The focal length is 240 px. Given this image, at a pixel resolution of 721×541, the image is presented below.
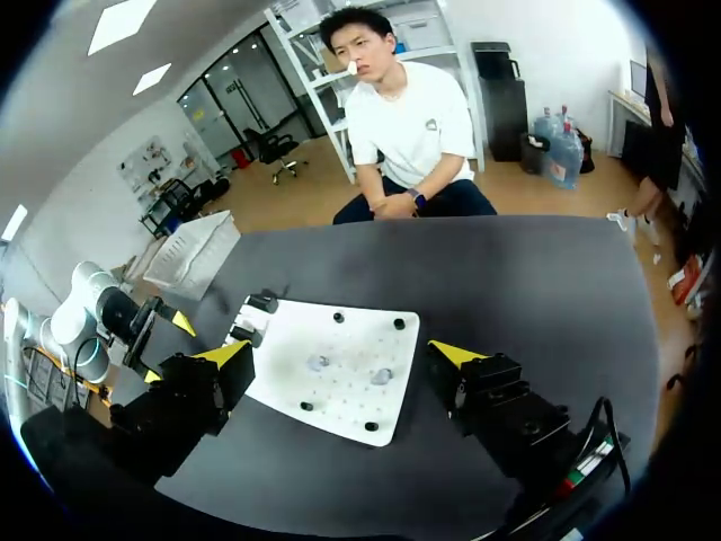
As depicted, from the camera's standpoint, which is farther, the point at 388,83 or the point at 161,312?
the point at 388,83

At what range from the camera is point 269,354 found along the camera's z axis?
1.009ft

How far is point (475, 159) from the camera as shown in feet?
5.580

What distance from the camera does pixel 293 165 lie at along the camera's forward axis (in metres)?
2.865

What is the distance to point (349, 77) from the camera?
62.26 inches

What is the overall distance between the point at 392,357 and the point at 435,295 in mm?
95

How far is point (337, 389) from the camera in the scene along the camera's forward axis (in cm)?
24.4

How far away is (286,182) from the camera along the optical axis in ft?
8.938

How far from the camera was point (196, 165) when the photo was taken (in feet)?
11.937

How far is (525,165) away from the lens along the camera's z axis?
1354 millimetres

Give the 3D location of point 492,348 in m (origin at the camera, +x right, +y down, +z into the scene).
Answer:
(0.157, 0.093, 0.211)

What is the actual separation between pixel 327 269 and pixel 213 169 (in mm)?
4924

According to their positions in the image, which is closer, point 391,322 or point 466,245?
point 391,322

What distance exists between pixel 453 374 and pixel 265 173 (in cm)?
381.1

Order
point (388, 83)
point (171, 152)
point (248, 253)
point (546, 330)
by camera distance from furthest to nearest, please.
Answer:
point (171, 152)
point (388, 83)
point (248, 253)
point (546, 330)

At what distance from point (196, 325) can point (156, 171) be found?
4081 mm

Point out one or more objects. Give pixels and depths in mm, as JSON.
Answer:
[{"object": "board", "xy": [348, 411], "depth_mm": 221}]

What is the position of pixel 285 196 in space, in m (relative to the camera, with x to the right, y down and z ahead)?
(-0.665, -0.712, 2.449)
